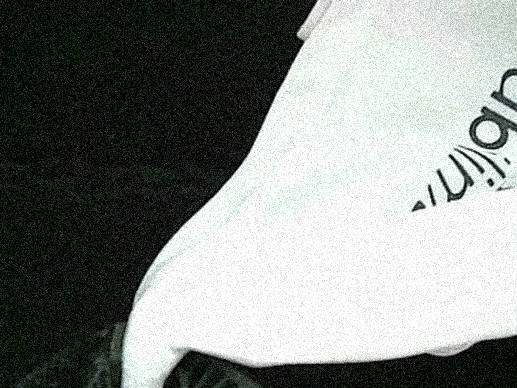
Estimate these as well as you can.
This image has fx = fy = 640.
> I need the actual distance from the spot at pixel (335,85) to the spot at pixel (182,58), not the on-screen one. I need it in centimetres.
5.7
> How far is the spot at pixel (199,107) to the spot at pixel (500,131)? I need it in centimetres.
9.9
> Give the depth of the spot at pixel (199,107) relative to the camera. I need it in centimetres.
23.3
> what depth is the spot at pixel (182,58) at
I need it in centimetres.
23.3
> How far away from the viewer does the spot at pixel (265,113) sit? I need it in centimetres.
22.6
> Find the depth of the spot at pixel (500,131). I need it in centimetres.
21.3
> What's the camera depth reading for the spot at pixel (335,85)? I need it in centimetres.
21.5
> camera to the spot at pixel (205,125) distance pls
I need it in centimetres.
23.2
